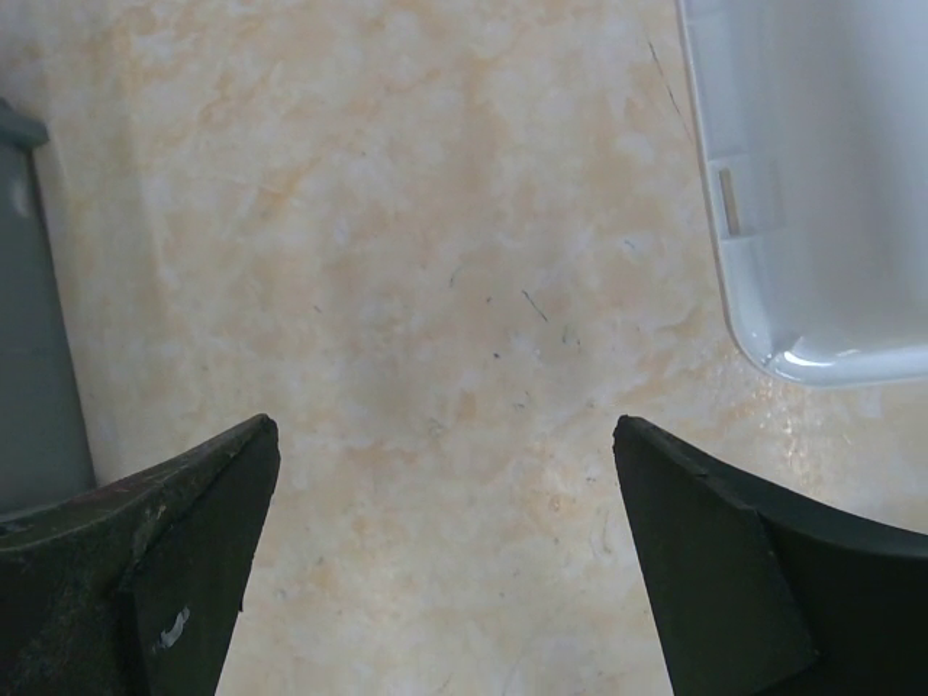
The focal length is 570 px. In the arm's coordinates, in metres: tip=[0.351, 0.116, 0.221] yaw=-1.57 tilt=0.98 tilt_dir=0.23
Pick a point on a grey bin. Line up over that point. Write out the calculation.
Grey bin: pixel (47, 467)
Going straight down, the gripper lands at: (562, 410)
Offset right in the image: about -0.378 m
Offset up in the image: about -0.050 m
Image right, in the arm's axes = (cos(yaw), sin(yaw)) = (cos(-1.57), sin(-1.57)) = (0.001, -1.000)
Image up, in the arm's axes = (-sin(yaw), cos(yaw)) = (1.000, 0.001)
Move = offset right * image right + offset up * image up = -0.378 * (0.001, -1.000) + (-0.050) * (1.000, 0.001) = (-0.050, 0.378) m
Target = tip + move = (0.351, 0.116) + (-0.050, 0.378) = (0.301, 0.494) m
Distance to move = sqrt((-0.050)^2 + 0.378^2) = 0.381 m
Lined up already (within 0.02 m)? 0.381 >= 0.02, so no
